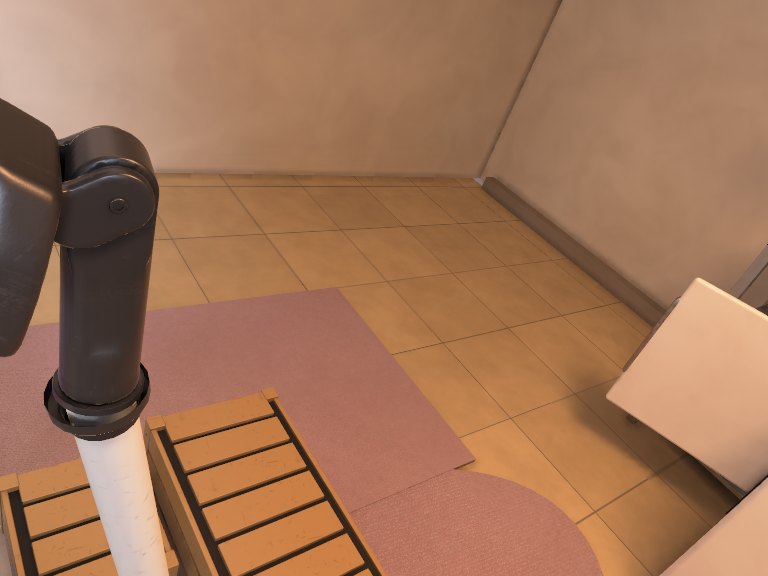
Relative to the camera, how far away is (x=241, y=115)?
280.7cm

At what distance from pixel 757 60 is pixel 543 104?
1.19 meters

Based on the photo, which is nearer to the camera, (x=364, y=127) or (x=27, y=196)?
(x=27, y=196)

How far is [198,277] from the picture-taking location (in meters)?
2.23

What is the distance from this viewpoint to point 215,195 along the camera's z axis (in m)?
2.76

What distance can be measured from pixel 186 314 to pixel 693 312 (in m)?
1.66

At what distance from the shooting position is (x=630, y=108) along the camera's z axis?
323.1cm

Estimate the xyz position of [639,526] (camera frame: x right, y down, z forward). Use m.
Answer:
(0.852, 0.796, 1.944)

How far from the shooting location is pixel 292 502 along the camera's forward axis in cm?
105.8

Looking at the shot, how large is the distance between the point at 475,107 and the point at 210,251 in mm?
2070

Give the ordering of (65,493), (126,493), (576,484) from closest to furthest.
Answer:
(126,493)
(65,493)
(576,484)

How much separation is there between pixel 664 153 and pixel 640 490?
73.37 inches

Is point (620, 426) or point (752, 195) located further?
point (752, 195)

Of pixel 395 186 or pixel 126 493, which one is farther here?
pixel 395 186

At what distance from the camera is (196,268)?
2272mm

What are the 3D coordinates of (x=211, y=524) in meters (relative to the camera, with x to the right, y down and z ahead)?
(-0.289, 0.396, 0.977)

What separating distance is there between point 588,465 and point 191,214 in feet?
6.27

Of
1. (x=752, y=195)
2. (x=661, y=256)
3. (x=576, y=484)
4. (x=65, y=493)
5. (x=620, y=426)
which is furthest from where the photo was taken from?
(x=661, y=256)

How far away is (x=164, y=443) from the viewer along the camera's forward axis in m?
1.08

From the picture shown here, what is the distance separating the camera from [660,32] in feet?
10.05

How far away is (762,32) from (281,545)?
3055 mm

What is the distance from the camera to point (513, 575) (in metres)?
1.62

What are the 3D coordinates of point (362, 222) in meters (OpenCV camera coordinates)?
(-0.112, -0.341, 3.032)
